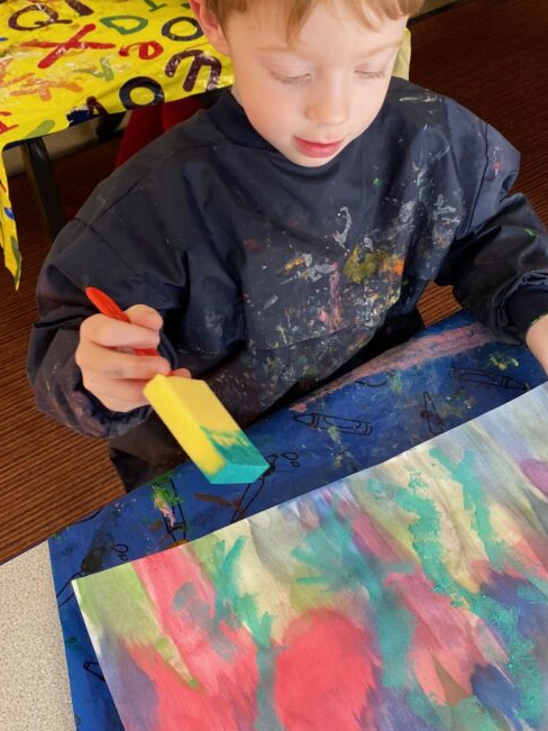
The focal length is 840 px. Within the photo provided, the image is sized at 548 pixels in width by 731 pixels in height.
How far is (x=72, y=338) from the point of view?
665 millimetres

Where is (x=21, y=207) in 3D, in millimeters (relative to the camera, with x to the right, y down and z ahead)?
(-623, -391, 2089)

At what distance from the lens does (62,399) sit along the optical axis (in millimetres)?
666

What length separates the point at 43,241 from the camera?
2014 mm

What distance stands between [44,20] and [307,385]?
72 centimetres

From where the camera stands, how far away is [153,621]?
1.81 ft

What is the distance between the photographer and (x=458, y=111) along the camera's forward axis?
32.0 inches

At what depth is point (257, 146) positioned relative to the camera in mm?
730

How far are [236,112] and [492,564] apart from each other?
16.8 inches

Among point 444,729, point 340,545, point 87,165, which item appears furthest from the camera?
point 87,165

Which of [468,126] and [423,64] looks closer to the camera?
[468,126]

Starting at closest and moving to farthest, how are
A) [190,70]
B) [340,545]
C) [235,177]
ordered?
[340,545]
[235,177]
[190,70]

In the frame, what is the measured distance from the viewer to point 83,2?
4.11 feet

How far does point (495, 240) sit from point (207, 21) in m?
0.34

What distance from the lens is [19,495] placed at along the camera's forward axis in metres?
1.53

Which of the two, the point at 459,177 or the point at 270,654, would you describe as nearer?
the point at 270,654

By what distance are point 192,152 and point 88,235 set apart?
12 centimetres

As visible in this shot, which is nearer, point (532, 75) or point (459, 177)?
point (459, 177)

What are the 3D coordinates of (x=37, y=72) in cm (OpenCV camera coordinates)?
(-31, -39, 111)

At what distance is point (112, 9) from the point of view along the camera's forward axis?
1232 mm

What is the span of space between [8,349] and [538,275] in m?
1.31

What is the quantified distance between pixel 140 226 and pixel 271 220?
0.11m

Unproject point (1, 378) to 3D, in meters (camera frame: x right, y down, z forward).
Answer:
(-0.56, 0.03, 1.73)
